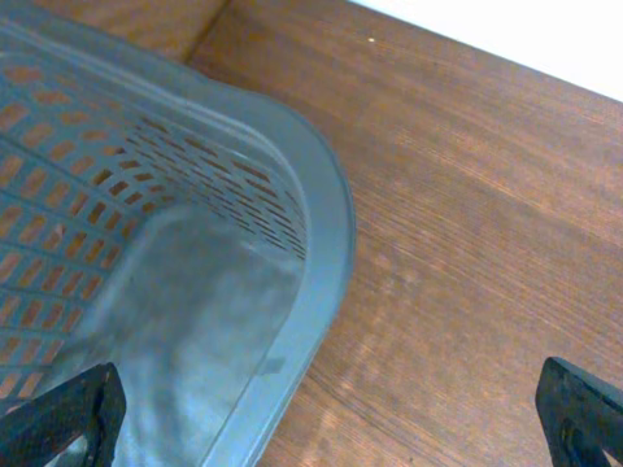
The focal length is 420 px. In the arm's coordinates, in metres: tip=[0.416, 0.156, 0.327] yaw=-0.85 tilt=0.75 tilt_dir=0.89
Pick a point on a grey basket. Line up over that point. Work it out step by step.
Grey basket: at (79, 136)
Spot straight below the gripper: (386, 364)
Offset right in the image ~ -0.241 m
Offset up in the image ~ 0.179 m
Image right, in the arm's axes = (cos(yaw), sin(yaw)) = (cos(-0.85), sin(-0.85)) = (0.660, -0.751)
Image up, in the arm's axes = (-sin(yaw), cos(yaw)) = (0.751, 0.660)
Move = offset right * image right + offset up * image up = -0.241 * (0.660, -0.751) + 0.179 * (0.751, 0.660) = (-0.025, 0.299) m
Target = tip + move = (0.416, 0.156) + (-0.025, 0.299) = (0.391, 0.455) m
Distance to move = sqrt((-0.025)**2 + 0.299**2) = 0.300 m
Already lined up (within 0.02 m)? 0.300 >= 0.02, so no
